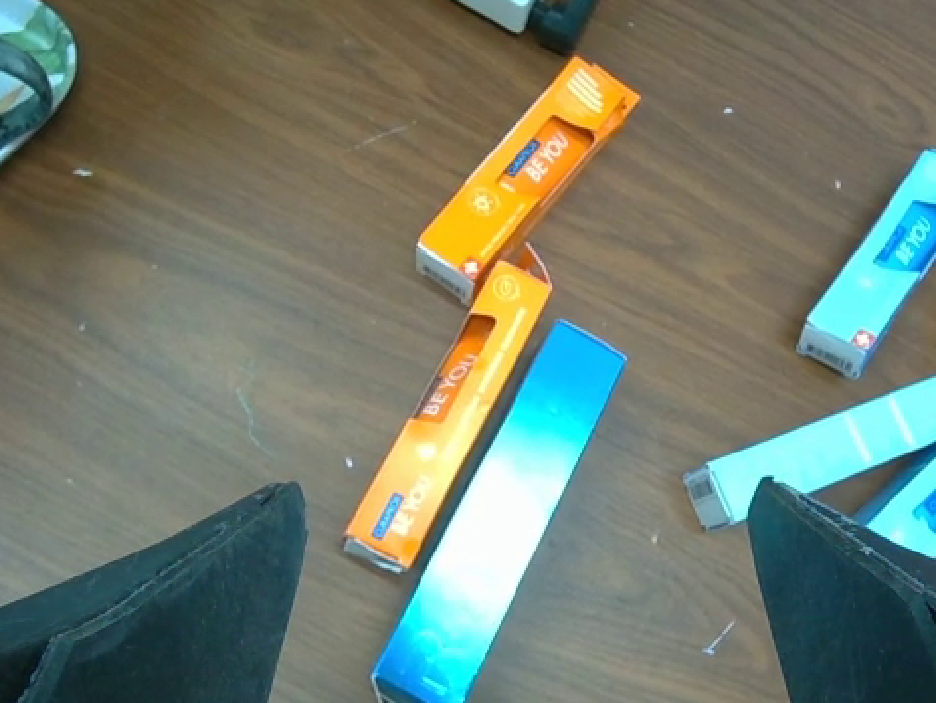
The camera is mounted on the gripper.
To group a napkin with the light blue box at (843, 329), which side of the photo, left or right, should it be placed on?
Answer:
right
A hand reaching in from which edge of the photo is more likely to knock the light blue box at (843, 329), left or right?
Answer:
right
